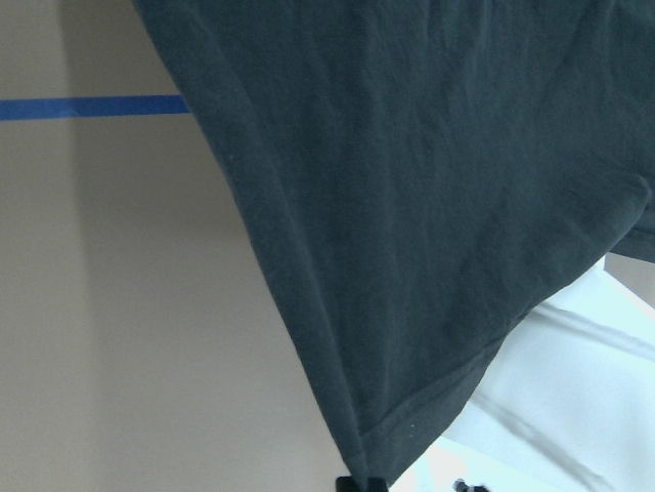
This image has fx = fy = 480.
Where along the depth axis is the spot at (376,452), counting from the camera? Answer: 18.0cm
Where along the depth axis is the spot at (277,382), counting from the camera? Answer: 33.9cm
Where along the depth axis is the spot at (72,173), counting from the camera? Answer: 25.4cm
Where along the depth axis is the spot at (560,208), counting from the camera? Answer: 31.9cm
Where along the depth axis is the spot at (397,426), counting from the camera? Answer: 19.6cm
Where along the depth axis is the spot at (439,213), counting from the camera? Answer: 26.0cm
